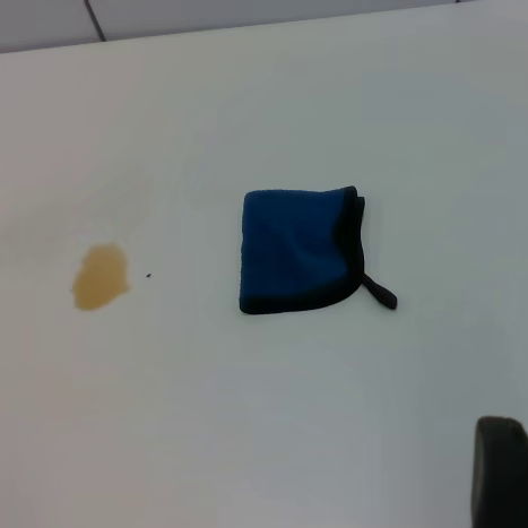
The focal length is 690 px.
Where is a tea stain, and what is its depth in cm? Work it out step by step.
Position in the image: (100, 277)
Opposite edges: (75, 278), (127, 275)
Apparent size = √((127 - 75)² + (278 - 275)²) = 52 px
Actual size ≈ 4.6 cm
Distance = focal length · actual size / apparent size = 690 · 4.6 / 52 = 61.0 cm
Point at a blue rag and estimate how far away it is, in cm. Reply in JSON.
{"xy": [296, 252], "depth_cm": 59.7}
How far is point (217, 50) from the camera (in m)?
0.776
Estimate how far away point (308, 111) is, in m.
0.708
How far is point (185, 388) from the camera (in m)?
0.537
